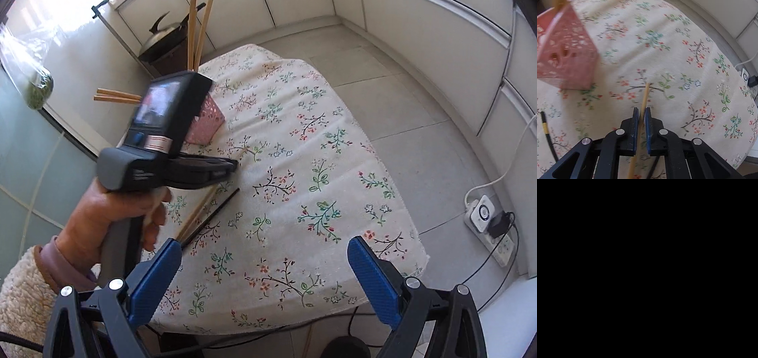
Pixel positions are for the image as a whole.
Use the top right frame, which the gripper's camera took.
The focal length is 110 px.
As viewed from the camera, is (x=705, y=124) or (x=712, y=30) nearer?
(x=705, y=124)

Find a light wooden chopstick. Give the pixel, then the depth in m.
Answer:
(645, 94), 0.137 m

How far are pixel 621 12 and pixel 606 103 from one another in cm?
18.4

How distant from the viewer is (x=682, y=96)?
0.461 feet

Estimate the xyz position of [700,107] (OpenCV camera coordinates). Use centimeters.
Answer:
(7.3, 2.6, 13.8)

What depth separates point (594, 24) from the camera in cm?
16.8

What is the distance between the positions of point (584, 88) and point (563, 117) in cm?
6.0

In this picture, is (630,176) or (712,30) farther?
(712,30)

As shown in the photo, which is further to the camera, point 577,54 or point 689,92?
point 689,92

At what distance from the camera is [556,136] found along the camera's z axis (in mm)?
114

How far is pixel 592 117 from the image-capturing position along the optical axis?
0.127 m

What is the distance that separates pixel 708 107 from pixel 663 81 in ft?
0.250

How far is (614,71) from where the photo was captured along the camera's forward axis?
14.4cm

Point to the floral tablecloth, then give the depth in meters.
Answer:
(678,57), 0.155 meters

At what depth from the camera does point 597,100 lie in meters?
0.133

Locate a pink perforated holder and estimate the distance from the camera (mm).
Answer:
(559,57), 66 mm

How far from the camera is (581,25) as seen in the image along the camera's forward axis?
90 millimetres

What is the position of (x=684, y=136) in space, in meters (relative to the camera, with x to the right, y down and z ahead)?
(0.049, 0.062, 0.127)

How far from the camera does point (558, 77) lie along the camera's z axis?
81mm

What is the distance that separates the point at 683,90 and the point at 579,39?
144mm
